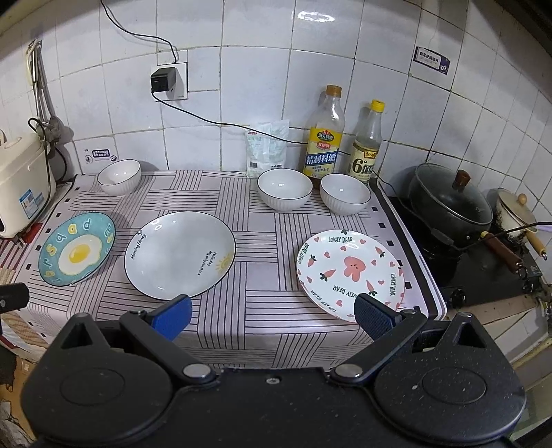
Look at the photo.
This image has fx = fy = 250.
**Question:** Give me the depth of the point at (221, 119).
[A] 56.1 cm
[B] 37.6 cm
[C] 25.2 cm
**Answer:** A

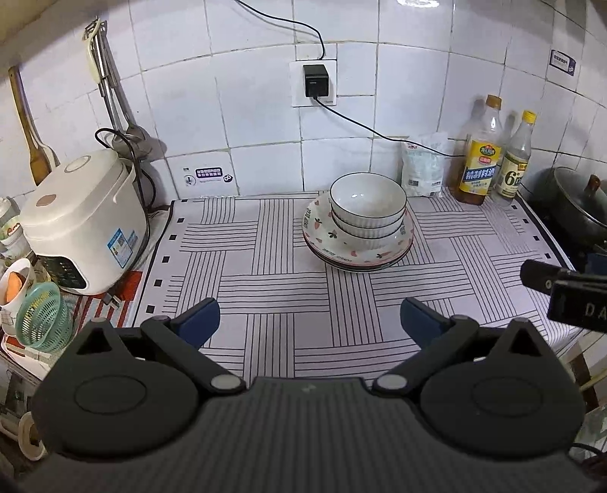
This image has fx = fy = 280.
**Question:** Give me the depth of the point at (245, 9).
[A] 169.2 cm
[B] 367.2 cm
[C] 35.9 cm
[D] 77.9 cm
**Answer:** C

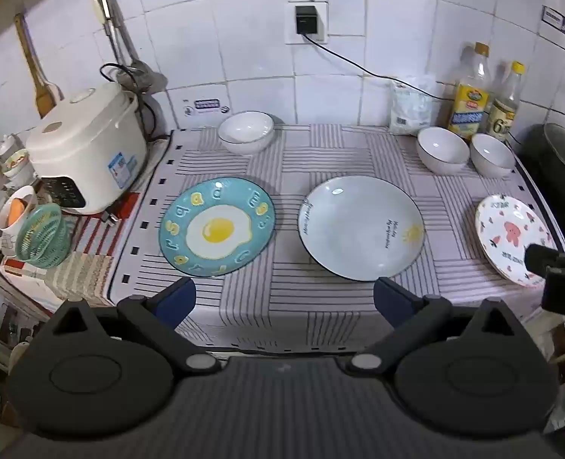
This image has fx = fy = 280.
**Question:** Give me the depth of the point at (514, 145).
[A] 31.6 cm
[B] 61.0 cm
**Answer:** B

